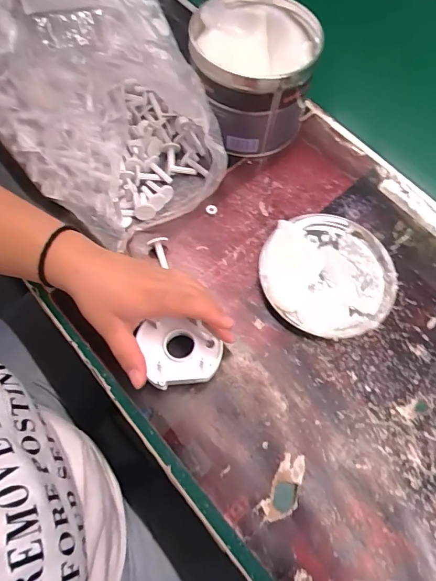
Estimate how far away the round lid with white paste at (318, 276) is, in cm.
39.3
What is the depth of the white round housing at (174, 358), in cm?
34.2
